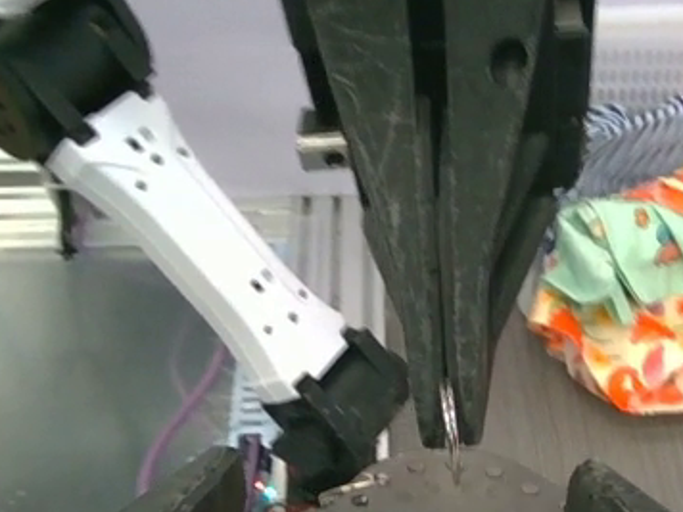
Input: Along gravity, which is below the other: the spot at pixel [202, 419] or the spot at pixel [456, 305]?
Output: It's the spot at pixel [202, 419].
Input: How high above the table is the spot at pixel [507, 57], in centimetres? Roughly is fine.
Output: Its height is 47 centimeters.
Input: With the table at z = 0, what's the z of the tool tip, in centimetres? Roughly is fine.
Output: The drop is 44 centimeters.
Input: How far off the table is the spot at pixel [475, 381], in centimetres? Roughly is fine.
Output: Its height is 42 centimeters.
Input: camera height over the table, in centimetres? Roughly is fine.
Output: It's 57 centimeters up.
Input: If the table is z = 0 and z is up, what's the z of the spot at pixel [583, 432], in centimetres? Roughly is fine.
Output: It's 0 centimeters up.
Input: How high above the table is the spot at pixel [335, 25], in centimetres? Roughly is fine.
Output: It's 48 centimeters up.
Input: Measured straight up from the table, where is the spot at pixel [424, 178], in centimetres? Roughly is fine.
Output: Its height is 45 centimeters.
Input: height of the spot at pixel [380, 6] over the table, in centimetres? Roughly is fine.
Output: Its height is 48 centimeters.
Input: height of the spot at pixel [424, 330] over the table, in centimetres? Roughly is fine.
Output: Its height is 43 centimeters.
